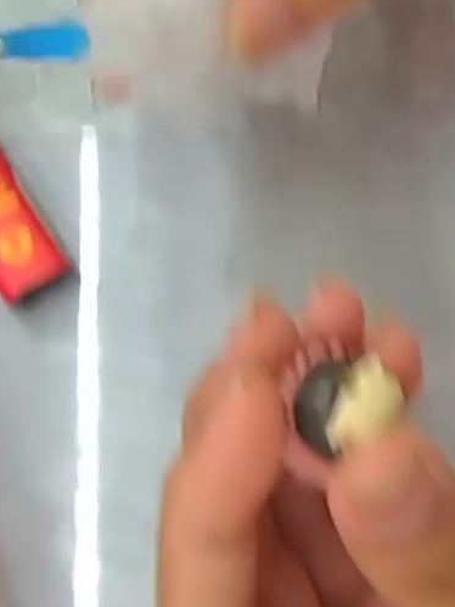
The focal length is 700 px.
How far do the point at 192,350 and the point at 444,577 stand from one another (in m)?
0.08

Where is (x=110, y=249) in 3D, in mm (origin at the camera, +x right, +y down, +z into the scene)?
(-30, -14, 176)

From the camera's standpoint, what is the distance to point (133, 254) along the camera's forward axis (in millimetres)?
176

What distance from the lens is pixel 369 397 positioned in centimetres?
10.3

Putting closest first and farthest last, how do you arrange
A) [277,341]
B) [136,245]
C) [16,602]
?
[277,341] → [16,602] → [136,245]

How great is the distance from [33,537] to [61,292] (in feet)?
0.18

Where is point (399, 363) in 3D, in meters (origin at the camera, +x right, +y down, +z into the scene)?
(0.027, 0.009, 0.113)

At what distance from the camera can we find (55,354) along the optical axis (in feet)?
0.55

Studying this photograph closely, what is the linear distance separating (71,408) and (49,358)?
13 millimetres

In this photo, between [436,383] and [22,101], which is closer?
[436,383]

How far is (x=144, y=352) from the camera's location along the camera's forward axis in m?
0.17

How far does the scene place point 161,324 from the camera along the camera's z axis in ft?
0.56

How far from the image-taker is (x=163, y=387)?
16.6cm

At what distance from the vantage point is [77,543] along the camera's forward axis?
15.6 cm

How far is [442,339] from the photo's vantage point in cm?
16.9

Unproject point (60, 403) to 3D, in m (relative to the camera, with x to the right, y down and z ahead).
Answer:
(-0.039, 0.023, 0.165)

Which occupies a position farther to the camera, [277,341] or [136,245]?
[136,245]

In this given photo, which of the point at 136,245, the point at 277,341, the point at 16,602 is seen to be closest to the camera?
the point at 277,341

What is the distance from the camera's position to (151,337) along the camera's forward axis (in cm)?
17.1

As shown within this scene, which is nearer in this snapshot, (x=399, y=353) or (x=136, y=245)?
(x=399, y=353)

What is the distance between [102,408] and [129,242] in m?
0.04

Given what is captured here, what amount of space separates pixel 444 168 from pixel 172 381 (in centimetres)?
8.9
